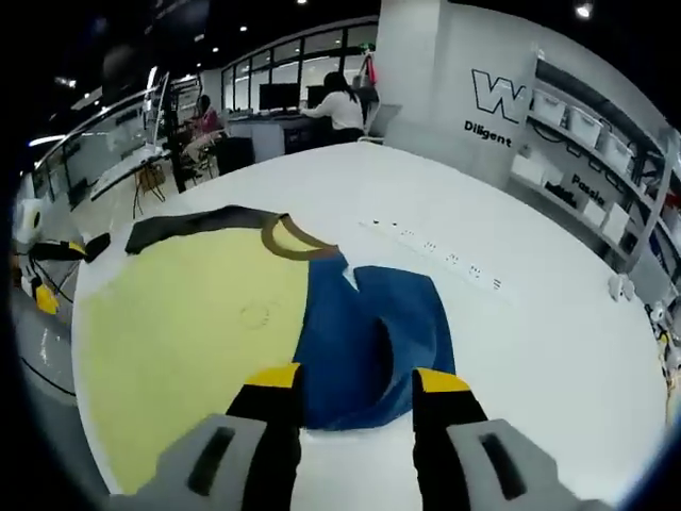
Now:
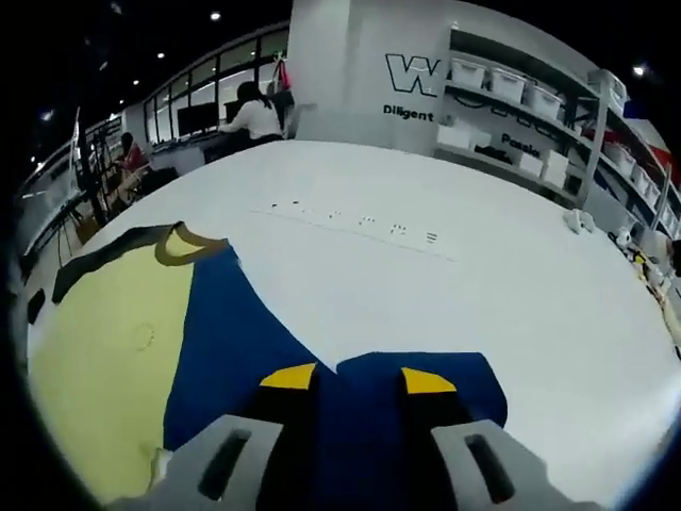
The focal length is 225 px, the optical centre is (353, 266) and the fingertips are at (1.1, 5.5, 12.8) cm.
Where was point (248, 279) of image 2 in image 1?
[359, 291]
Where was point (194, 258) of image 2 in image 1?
[308, 256]
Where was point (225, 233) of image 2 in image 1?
[332, 238]
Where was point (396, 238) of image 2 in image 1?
[472, 280]
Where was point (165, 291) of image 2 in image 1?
[277, 279]
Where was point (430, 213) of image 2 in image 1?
[500, 259]
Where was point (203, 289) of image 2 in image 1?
[320, 289]
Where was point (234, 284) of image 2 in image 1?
[349, 292]
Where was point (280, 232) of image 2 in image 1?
[381, 250]
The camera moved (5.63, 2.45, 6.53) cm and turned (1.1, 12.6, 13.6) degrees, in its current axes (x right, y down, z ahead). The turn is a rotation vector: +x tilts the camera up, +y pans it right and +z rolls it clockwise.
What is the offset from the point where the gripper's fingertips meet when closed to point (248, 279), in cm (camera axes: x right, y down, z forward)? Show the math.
Same point in image 1: (359, 291)
Lens distortion: too large to triangulate
Estimated depth ≈ 19.8 cm
Right of the camera ≈ -10.1 cm
Down from the camera ≈ 1.2 cm
From the fingertips = (right, down, depth) − fingertips = (-10.1, 1.2, 19.8) − (1.1, 5.5, 12.8) = (-11.2, -4.3, 7.0) cm
Between the fingers? no
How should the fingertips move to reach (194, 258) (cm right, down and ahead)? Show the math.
Same point in image 1: (308, 256)
Lens distortion: too large to triangulate
Estimated depth ≈ 20.8 cm
Right of the camera ≈ -18.1 cm
Down from the camera ≈ -0.9 cm
From the fingertips = (right, down, depth) − fingertips = (-18.1, -0.9, 20.8) − (1.1, 5.5, 12.8) = (-19.2, -6.4, 8.0) cm
Between the fingers? no
